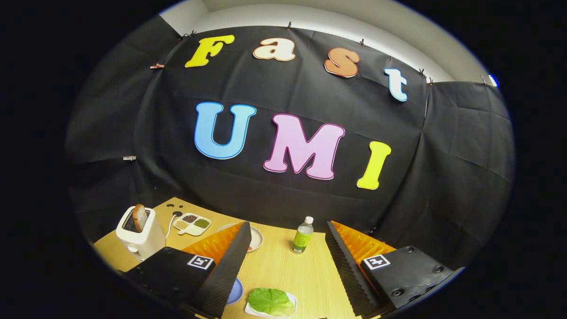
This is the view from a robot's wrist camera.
Depth to the worktop at (288,271), please.
[a] 14.6cm
[b] 42.5cm
[c] 24.9cm
Answer:
b
What's the range from the camera to the bottle at (302,235)?
[a] 50.7cm
[b] 23.2cm
[c] 10.6cm
Answer:
a
Now find how far the plate at (255,238) is from the worktop at (288,271).
[a] 10.6cm
[b] 23.4cm
[c] 4.8cm
Answer:
b
For this image, determine the depth of the spot at pixel (261,173).
[a] 41.9cm
[b] 75.2cm
Answer:
b
What is the distance between the camera and the plate at (255,238)?
[a] 60.1cm
[b] 28.5cm
Answer:
a
How much farther away does the spot at pixel (189,161) sit than the spot at pixel (335,269)?
[a] 15.5cm
[b] 33.7cm
Answer:
b
Is it more than 40cm from the camera to the spot at pixel (377,172)?
[a] Yes
[b] No
Answer:
a
